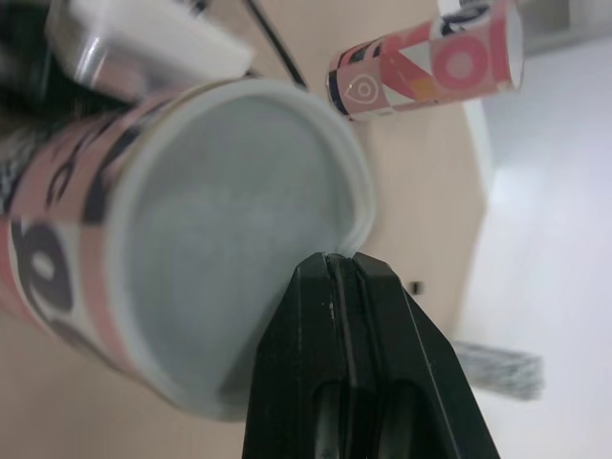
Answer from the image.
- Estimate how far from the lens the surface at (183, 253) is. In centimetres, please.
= 8.1
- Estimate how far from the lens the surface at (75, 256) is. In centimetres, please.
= 6.9
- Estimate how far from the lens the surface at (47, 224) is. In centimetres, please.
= 7.8
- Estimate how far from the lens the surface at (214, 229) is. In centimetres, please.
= 8.6
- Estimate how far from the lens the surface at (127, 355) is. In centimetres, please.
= 6.5
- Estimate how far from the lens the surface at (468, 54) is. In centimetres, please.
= 28.2
